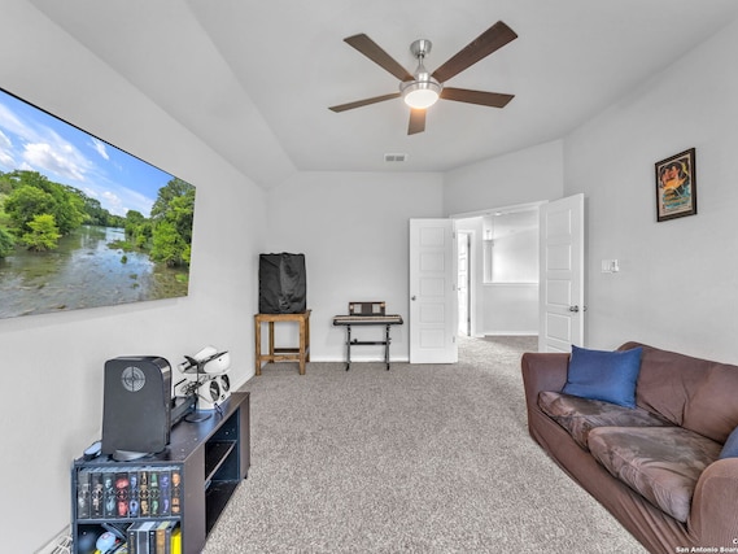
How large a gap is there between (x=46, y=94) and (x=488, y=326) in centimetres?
680

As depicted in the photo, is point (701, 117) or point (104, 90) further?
point (701, 117)

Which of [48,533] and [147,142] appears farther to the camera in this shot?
[147,142]

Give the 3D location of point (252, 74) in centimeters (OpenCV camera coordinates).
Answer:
(-85, -148, 238)

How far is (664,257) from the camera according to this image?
7.83 ft

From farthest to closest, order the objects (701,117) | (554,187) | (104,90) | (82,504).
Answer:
1. (554,187)
2. (701,117)
3. (104,90)
4. (82,504)

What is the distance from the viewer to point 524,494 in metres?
1.84

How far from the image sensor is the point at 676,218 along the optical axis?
2.29 m

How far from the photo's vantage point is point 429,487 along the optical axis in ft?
6.31

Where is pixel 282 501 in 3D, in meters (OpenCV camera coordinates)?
(-0.49, 1.26, 1.82)

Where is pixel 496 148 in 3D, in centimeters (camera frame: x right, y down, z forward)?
(152, -153, 385)

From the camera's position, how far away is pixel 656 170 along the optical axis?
244 centimetres

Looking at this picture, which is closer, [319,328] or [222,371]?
[222,371]

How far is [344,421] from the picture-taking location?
280 cm

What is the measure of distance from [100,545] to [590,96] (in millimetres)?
4222

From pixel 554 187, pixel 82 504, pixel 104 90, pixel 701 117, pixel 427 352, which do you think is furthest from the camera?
pixel 427 352

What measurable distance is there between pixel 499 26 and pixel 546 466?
2523 millimetres

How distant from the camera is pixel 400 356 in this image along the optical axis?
470 cm

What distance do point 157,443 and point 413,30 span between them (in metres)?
2.54

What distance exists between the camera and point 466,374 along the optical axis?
405 centimetres

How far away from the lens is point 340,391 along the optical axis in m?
3.51

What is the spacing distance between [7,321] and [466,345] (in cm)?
545

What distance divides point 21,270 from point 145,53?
134cm
